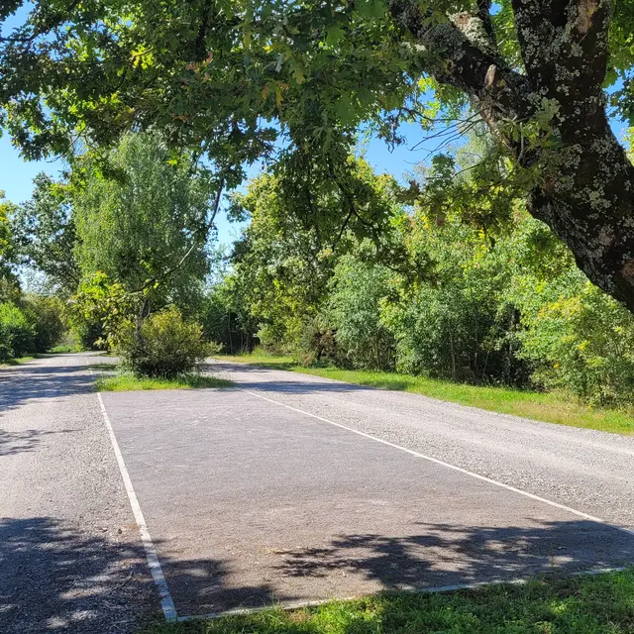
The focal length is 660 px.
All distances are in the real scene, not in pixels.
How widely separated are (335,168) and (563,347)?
491 inches

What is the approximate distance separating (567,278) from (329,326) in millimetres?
19379

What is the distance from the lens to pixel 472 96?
13.9 feet

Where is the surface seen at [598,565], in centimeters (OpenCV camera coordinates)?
(236, 208, 549)

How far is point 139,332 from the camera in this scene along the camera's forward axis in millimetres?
21312

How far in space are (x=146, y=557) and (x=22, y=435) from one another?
8079 mm

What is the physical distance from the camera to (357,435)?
1241 cm

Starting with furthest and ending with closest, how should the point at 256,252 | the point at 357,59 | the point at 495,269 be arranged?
the point at 495,269
the point at 256,252
the point at 357,59

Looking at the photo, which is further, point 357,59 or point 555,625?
point 555,625

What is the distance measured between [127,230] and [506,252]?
1661cm

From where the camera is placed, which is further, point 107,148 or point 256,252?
point 256,252

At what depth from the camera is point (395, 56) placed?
3.45 meters

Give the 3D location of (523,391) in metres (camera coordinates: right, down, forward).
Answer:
(7.19, 2.60, 22.81)

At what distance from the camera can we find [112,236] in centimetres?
2898

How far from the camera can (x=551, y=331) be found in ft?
55.4

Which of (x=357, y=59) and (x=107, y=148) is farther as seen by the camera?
(x=107, y=148)

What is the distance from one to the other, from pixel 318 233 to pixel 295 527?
9.51 feet

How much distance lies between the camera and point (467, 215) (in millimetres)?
4793

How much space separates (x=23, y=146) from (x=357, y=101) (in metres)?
5.08

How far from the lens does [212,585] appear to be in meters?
4.98

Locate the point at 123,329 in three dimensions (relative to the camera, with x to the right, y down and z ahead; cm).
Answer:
(-645, 41, 2184)

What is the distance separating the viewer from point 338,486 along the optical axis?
8.20 m

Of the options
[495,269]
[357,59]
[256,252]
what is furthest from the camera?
[495,269]
